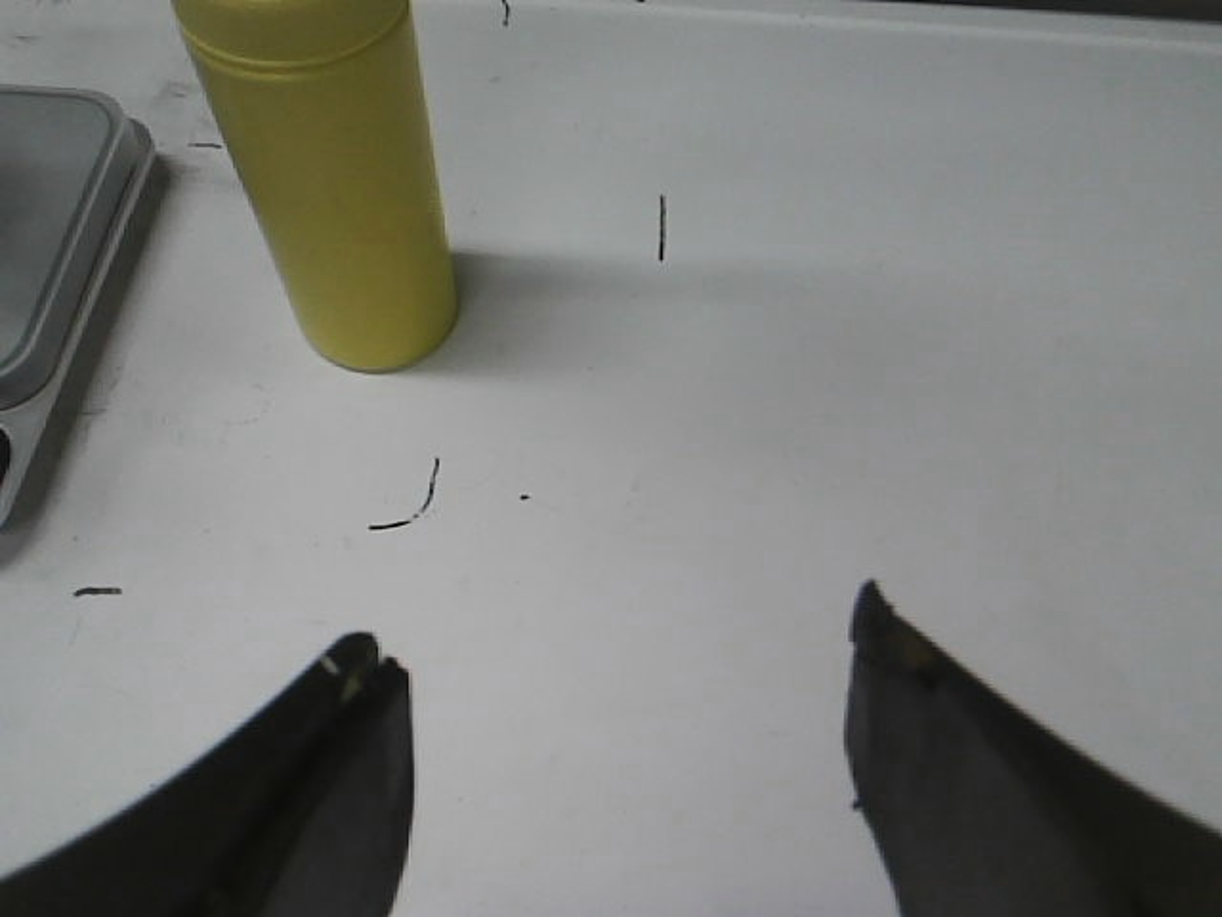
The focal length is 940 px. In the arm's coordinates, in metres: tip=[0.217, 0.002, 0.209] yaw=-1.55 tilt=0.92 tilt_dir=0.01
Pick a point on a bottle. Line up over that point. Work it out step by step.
Bottle: at (329, 161)
Spot straight below the gripper: (618, 892)
Gap right in the image ≈ -0.081 m
Gap up in the image ≈ 0.179 m
Image right, in the arm's axes = (cos(yaw), sin(yaw)) = (cos(-1.55), sin(-1.55)) = (0.021, -1.000)
Image up, in the arm's axes = (-sin(yaw), cos(yaw)) = (1.000, 0.021)
Move = gap right × image right + gap up × image up = -0.081 × (0.021, -1.000) + 0.179 × (1.000, 0.021) = (0.177, 0.085) m
Target = tip + move = (0.217, 0.002) + (0.177, 0.085) = (0.394, 0.087) m
Distance to move = √(0.177² + 0.085²) = 0.196 m
Lined up before the move (within 0.02 m)? 0.196 ≥ 0.02, so no
